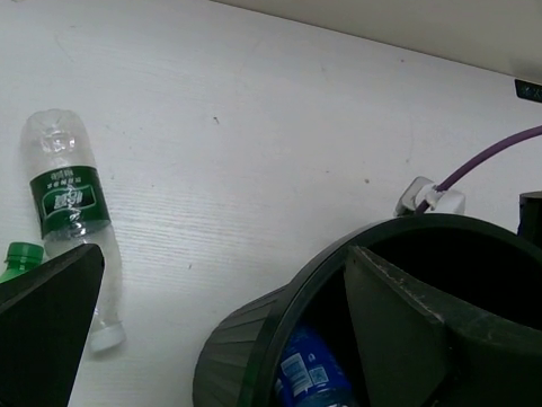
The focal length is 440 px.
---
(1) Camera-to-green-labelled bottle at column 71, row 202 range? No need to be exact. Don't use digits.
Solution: Thirty-eight centimetres
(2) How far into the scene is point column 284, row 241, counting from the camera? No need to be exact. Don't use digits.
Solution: Fifty-one centimetres
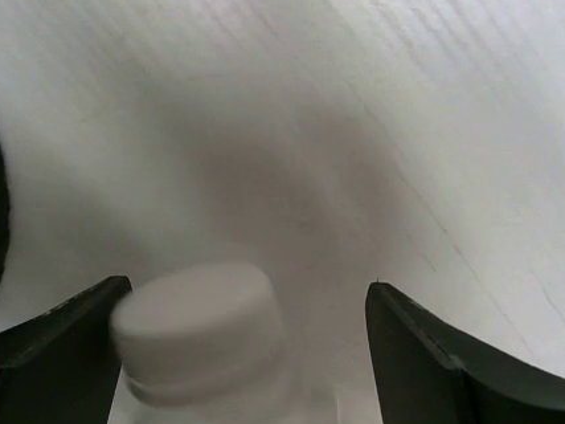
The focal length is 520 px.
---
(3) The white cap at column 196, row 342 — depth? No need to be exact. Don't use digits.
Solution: Thirteen centimetres
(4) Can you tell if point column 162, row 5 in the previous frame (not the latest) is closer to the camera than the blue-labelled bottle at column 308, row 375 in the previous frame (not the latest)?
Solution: No
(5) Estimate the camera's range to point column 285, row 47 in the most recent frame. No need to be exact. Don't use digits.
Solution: Thirteen centimetres
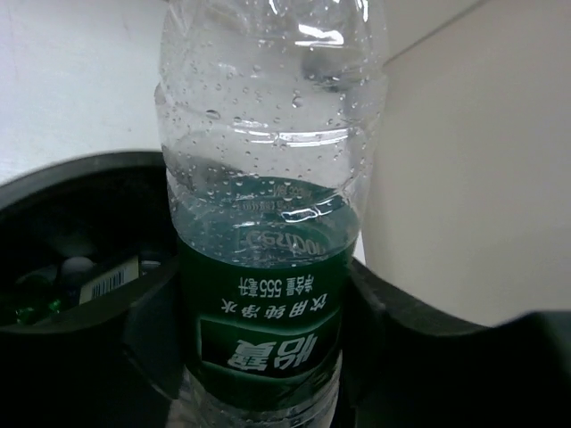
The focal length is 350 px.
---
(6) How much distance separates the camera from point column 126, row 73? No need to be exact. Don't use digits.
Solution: Forty-five centimetres
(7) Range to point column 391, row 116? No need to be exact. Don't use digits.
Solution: Seventy-five centimetres
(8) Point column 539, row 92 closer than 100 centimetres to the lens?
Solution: Yes
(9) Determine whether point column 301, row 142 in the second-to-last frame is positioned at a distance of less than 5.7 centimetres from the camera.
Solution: No
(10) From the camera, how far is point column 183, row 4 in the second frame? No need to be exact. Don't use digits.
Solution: Thirteen centimetres
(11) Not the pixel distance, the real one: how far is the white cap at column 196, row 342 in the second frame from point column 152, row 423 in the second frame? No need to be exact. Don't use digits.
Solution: Four centimetres
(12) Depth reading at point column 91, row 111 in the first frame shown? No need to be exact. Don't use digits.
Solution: Forty-seven centimetres
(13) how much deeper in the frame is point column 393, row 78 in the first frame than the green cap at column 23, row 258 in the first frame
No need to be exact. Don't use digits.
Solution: Twenty-six centimetres
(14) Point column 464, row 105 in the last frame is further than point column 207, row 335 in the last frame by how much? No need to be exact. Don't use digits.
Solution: Fifty-three centimetres
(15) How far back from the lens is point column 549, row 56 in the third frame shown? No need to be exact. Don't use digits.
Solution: Fifty-three centimetres
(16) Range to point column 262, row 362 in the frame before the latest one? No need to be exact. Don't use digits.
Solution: Fifteen centimetres
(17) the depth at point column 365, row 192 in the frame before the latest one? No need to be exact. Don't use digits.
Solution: Fifteen centimetres
